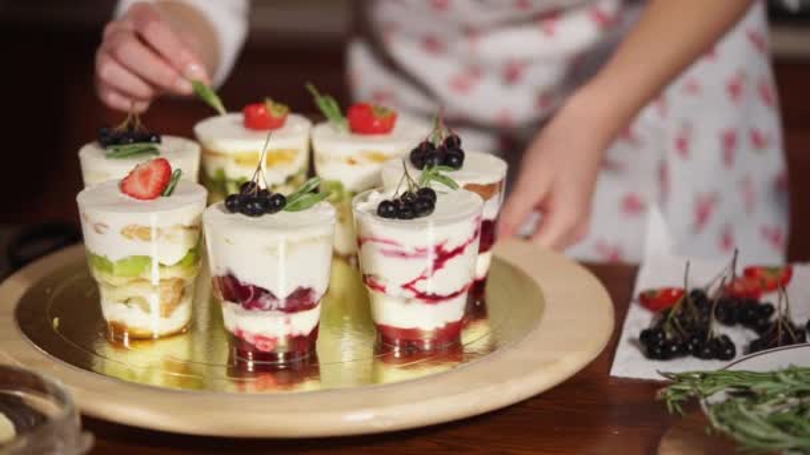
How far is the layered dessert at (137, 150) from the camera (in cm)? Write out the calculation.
Opposite edges: (77, 153), (200, 148)
Actual span ≈ 8.4 cm
Apparent span = √((200 - 77)² + (153 - 148)²) = 123 px
Focal length ≈ 1800 px
Depth = focal length × actual span / apparent span = 1800 × 8.4 / 123 = 122.9 cm
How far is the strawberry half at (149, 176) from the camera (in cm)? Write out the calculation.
Opposite edges: (120, 180), (171, 179)
Actual span ≈ 3.1 cm
Apparent span = √((171 - 120)² + (180 - 179)²) = 51 px
Depth = focal length × actual span / apparent span = 1800 × 3.1 / 51 = 109.4 cm
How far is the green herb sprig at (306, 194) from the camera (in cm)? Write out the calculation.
Opposite edges: (283, 209), (321, 182)
Actual span ≈ 2.9 cm
Apparent span = √((321 - 283)² + (209 - 182)²) = 47 px
Depth = focal length × actual span / apparent span = 1800 × 2.9 / 47 = 111.1 cm
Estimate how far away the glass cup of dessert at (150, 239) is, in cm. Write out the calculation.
Opposite edges: (148, 160), (148, 339)
Actual span ≈ 11.1 cm
Apparent span = 339 - 160 = 179 px
Depth = focal length × actual span / apparent span = 1800 × 11.1 / 179 = 111.6 cm
